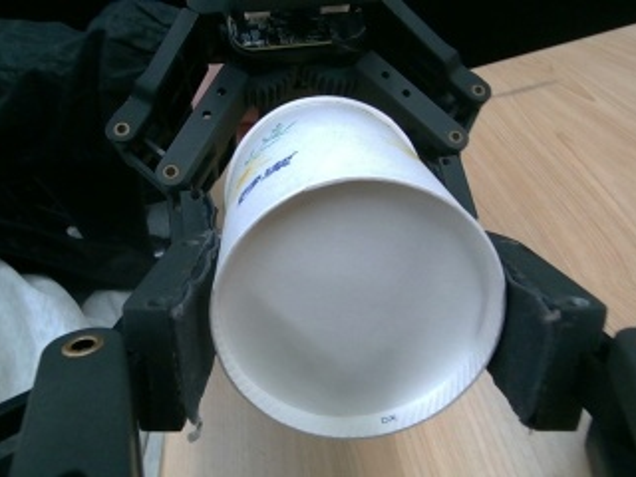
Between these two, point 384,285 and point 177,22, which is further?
point 177,22

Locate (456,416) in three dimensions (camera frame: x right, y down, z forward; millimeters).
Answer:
(74, 96, 235)

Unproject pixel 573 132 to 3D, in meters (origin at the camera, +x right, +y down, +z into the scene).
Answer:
(0.225, -0.094, 0.384)

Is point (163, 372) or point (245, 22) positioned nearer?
point (163, 372)

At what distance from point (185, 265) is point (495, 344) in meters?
0.059

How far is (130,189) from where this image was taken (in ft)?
1.134

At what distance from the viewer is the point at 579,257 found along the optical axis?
290 millimetres

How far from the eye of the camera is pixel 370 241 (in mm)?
74

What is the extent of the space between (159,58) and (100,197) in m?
0.226

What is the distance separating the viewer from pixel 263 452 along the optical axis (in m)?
0.242

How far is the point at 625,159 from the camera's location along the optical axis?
0.347 metres

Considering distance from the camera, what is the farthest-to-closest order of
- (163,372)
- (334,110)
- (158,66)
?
1. (158,66)
2. (334,110)
3. (163,372)

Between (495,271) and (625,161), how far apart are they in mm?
347

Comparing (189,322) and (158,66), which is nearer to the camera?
(189,322)

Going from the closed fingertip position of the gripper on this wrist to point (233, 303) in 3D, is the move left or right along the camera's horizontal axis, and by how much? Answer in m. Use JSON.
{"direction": "left", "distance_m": 0.021}

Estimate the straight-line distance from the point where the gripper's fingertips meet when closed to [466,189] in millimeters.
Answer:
63

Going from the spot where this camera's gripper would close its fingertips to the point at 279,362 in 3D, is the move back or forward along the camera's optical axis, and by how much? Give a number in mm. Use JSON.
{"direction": "back", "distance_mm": 33}

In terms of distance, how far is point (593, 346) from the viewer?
7.1 cm

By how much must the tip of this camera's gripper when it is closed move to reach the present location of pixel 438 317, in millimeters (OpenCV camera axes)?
(16, 8, -34)

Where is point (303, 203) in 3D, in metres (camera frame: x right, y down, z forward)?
(-0.002, -0.006, 0.070)

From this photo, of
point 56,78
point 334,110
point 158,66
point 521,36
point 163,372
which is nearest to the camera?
point 163,372

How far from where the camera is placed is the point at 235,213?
0.081 meters

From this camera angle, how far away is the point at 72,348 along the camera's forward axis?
0.066 meters

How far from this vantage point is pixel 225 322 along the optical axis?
0.076 m

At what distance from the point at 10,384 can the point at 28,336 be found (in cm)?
3.1
